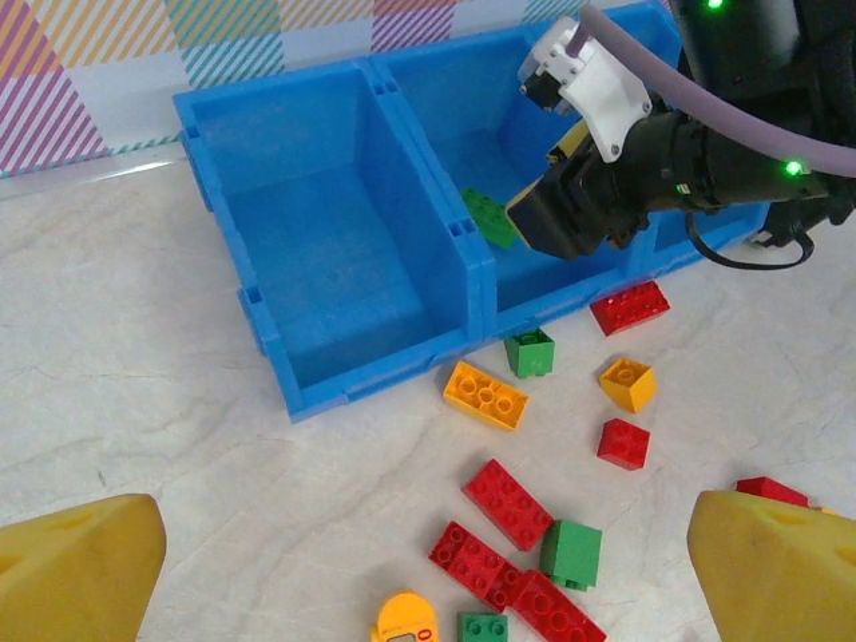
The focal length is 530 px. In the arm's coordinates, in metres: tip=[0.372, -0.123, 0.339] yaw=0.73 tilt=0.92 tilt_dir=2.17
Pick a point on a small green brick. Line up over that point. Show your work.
Small green brick: at (532, 352)
Spot straight below the gripper: (352, 562)
Offset right in the image ≈ 0.139 m
Offset up in the image ≈ 0.157 m
Image right, in the arm's axes = (cos(yaw), sin(yaw)) = (cos(0.73), sin(0.73)) = (0.745, 0.667)
Image up, in the arm's axes = (-sin(yaw), cos(yaw)) = (-0.667, 0.745)
Move = offset right · image right + offset up · image up = 0.139 · (0.745, 0.667) + 0.157 · (-0.667, 0.745) = (-0.001, 0.210) m
Target = tip + move = (0.372, -0.123) + (-0.001, 0.210) = (0.371, 0.087) m
Distance to move = √((-0.001)² + 0.210²) = 0.210 m
Lined up before moving (within 0.02 m)? 0.210 ≥ 0.02, so no
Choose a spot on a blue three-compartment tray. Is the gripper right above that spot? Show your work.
Blue three-compartment tray: at (348, 388)
Spot straight below the gripper: (352, 562)
Offset right in the image ≈ -0.010 m
Offset up in the image ≈ 0.111 m
Image right, in the arm's axes = (cos(yaw), sin(yaw)) = (cos(0.73), sin(0.73)) = (0.745, 0.667)
Image up, in the arm's axes = (-sin(yaw), cos(yaw)) = (-0.667, 0.745)
Move = offset right · image right + offset up · image up = -0.010 · (0.745, 0.667) + 0.111 · (-0.667, 0.745) = (-0.081, 0.076) m
Target = tip + move = (0.372, -0.123) + (-0.081, 0.076) = (0.291, -0.047) m
Distance to move = √((-0.081)² + 0.076²) = 0.111 m
Lined up (within 0.02 m)? 0.111 ≥ 0.02, so no
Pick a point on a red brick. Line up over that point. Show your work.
Red brick: at (629, 305)
Spot straight below the gripper: (352, 562)
Offset right in the image ≈ 0.239 m
Offset up in the image ≈ 0.210 m
Image right, in the arm's axes = (cos(yaw), sin(yaw)) = (cos(0.73), sin(0.73)) = (0.745, 0.667)
Image up, in the arm's axes = (-sin(yaw), cos(yaw)) = (-0.667, 0.745)
Move = offset right · image right + offset up · image up = 0.239 · (0.745, 0.667) + 0.210 · (-0.667, 0.745) = (0.038, 0.316) m
Target = tip + move = (0.372, -0.123) + (0.038, 0.316) = (0.410, 0.193) m
Distance to move = √(0.038² + 0.316²) = 0.318 m
Lined up before moving (within 0.02 m)? 0.318 ≥ 0.02, so no
